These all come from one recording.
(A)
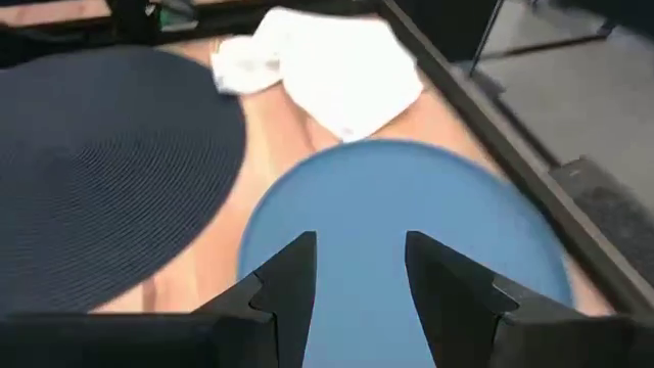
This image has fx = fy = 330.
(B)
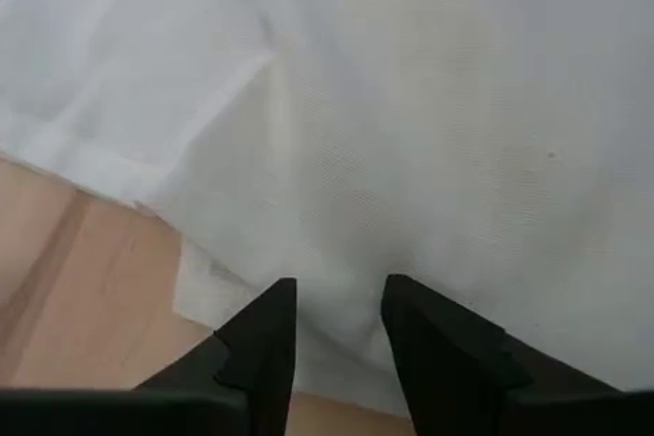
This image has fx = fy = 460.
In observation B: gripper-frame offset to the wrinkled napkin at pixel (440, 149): right: 2 centimetres; up: 3 centimetres; forward: 2 centimetres
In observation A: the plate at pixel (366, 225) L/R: right
